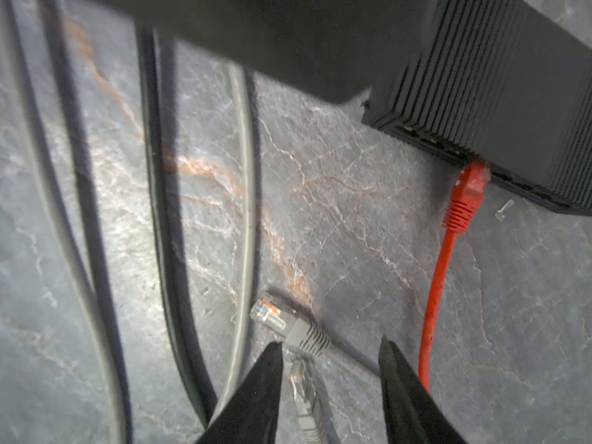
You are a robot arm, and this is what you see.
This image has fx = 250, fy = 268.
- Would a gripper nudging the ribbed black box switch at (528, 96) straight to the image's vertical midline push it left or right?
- left
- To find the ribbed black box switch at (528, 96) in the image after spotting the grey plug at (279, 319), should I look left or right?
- right
